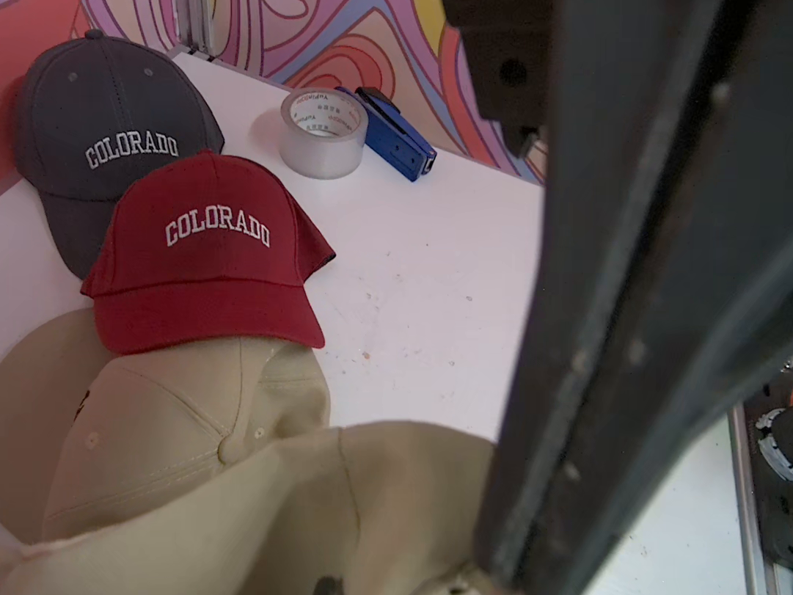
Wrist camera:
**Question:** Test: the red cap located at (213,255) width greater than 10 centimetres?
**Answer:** yep

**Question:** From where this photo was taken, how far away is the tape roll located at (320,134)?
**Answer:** 56.8 centimetres

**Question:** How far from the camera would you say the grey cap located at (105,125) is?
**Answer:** 42.7 centimetres

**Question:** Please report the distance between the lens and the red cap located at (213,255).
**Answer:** 36.0 centimetres

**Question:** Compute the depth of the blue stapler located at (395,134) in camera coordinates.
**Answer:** 57.2 centimetres

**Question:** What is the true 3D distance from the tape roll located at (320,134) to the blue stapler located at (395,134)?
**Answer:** 8.7 centimetres

